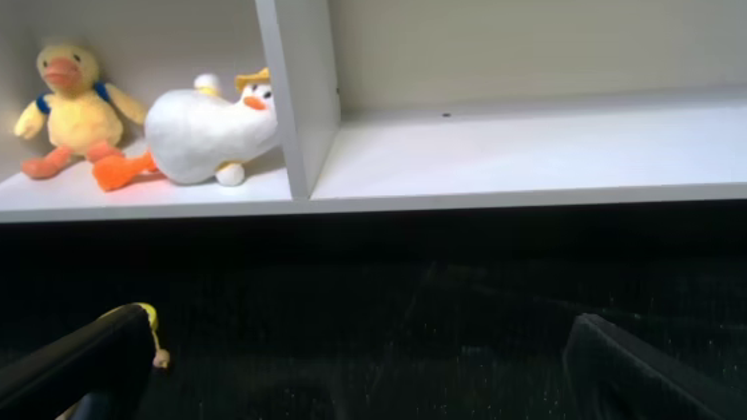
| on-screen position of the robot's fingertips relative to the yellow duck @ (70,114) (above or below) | Below |
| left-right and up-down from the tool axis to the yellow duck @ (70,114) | Left: 28.1 cm, down: 6.4 cm |
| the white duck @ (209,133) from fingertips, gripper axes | Left: 12.2 cm, down: 5.3 cm, forward: 24.2 cm |
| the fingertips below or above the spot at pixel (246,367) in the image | Above |
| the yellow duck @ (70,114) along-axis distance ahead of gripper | 31.6 cm |
